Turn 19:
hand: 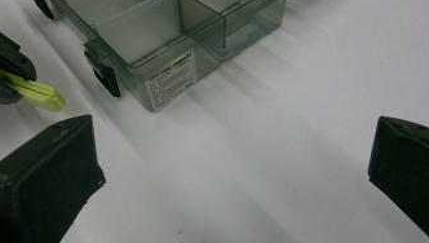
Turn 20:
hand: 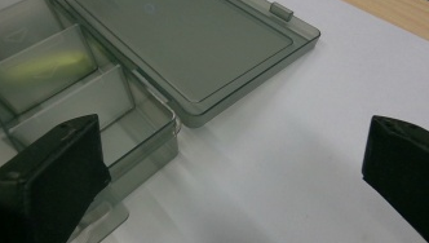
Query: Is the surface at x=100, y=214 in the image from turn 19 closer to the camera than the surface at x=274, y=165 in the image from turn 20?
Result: Yes.
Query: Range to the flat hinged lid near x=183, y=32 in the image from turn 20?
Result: ~22.8 centimeters.
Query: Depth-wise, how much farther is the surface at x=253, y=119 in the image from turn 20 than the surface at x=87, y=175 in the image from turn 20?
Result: ~10.5 centimeters.
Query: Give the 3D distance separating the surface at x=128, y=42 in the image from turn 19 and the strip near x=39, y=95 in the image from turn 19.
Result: ~6.4 centimeters.
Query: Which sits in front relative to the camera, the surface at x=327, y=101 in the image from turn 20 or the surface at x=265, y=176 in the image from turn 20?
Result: The surface at x=265, y=176 in the image from turn 20.
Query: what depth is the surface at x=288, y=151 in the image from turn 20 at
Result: ~17.3 centimeters.
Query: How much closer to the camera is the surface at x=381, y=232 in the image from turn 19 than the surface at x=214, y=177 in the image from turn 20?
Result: 2.9 centimeters.
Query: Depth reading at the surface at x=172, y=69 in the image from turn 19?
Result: ~16.1 centimeters.
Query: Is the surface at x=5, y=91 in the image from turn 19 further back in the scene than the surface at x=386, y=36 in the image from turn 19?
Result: No.
